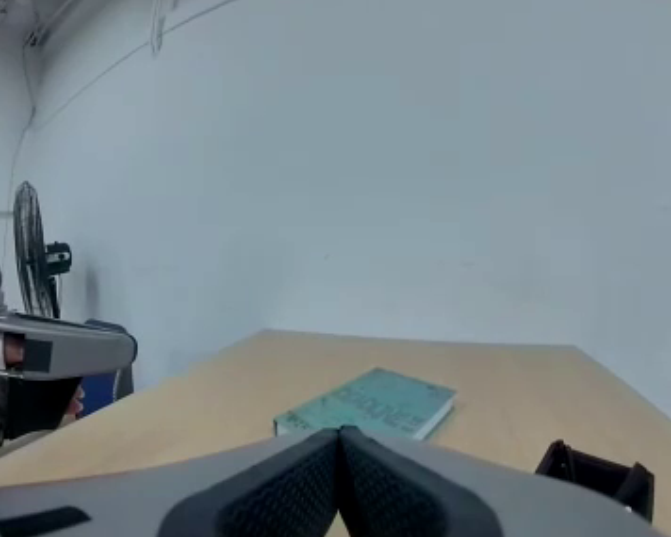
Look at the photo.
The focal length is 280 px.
**Question:** Depth check: is the book @ <370, 404> in front of the spot at pixel <178, 46> from the camera's point of view?
[A] No
[B] Yes
**Answer:** B

**Question:** How far back from the lens is the spot at pixel <458, 406>?
[A] 1056 mm
[B] 1641 mm
[C] 437 mm
[D] 679 mm
**Answer:** C

**Question:** distance camera the spot at pixel <251, 193>
[A] 948 mm
[B] 599 mm
[C] 1500 mm
**Answer:** A

**Question:** For the spot at pixel <368, 366> and the spot at pixel <232, 91>, which is farther from the camera?
[A] the spot at pixel <232, 91>
[B] the spot at pixel <368, 366>
**Answer:** A

